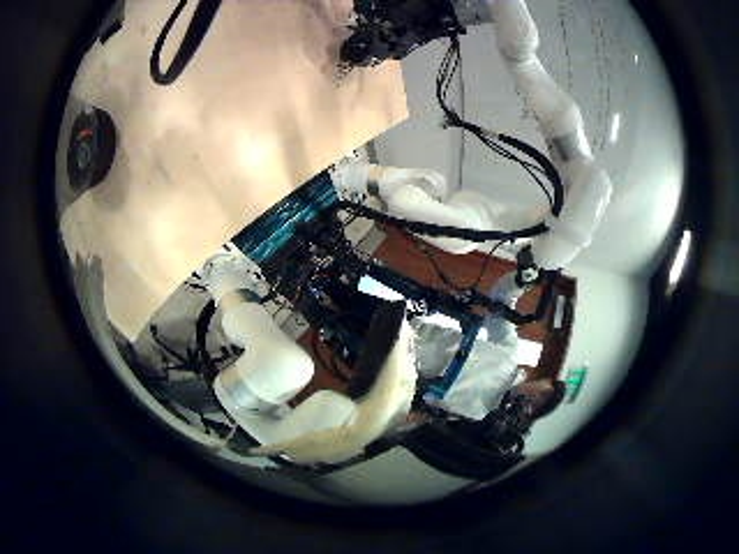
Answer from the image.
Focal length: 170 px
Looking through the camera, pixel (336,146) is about 466 millimetres away.
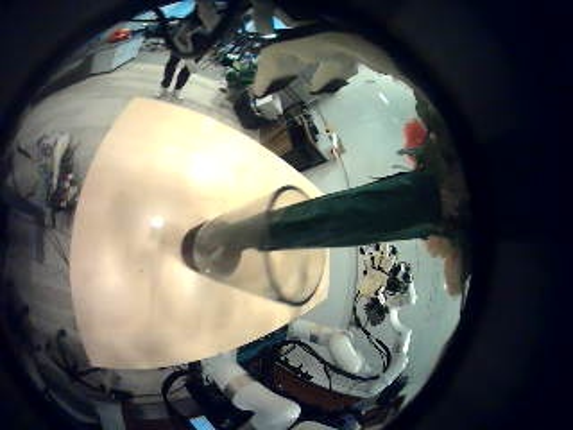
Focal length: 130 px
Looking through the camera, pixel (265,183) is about 473 millimetres away.
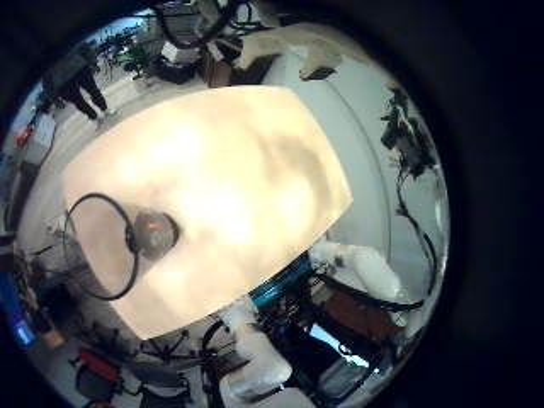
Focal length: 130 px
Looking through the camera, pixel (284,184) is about 409 millimetres away.
